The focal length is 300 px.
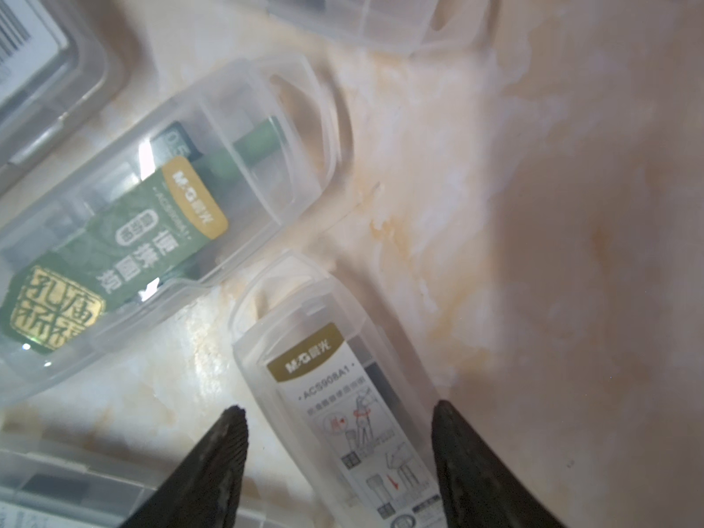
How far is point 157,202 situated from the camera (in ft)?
0.267

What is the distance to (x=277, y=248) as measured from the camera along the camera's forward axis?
0.101 m

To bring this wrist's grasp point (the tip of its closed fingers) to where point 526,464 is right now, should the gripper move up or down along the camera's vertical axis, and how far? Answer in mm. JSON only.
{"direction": "down", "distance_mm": 28}

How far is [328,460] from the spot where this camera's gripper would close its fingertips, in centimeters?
1.4

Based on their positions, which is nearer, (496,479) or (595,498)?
(496,479)

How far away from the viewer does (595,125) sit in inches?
3.93

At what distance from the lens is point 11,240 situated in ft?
0.296

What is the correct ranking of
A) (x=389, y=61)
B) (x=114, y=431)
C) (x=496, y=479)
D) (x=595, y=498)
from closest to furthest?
1. (x=496, y=479)
2. (x=389, y=61)
3. (x=114, y=431)
4. (x=595, y=498)

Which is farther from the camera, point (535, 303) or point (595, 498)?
point (595, 498)

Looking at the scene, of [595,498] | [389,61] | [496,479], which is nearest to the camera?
[496,479]

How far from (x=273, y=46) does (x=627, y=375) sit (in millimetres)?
168

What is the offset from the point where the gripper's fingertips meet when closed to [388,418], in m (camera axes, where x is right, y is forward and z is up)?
(0.015, 0.001, 0.001)

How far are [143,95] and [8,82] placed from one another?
0.030 meters

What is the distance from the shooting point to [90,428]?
11.1 cm

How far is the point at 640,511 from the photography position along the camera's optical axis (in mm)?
134

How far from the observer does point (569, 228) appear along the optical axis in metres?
0.106

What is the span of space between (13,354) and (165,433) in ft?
0.179

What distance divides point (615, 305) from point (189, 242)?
5.86 inches

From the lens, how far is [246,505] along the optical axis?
11.8cm

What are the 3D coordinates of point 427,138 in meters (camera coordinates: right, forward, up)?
(0.024, 0.096, 0.038)

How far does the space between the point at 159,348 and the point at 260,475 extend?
2.44 inches

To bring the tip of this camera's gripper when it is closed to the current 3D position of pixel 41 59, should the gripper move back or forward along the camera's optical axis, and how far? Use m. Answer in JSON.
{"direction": "back", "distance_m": 0.025}

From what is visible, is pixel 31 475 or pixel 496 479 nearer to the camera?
pixel 496 479

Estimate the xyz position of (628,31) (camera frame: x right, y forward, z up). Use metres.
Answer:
(0.087, 0.094, 0.068)

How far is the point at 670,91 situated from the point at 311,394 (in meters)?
0.147

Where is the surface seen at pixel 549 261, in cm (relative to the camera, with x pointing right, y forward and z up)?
(7.0, 10.8, 0.1)

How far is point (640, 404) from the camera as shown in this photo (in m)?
0.123
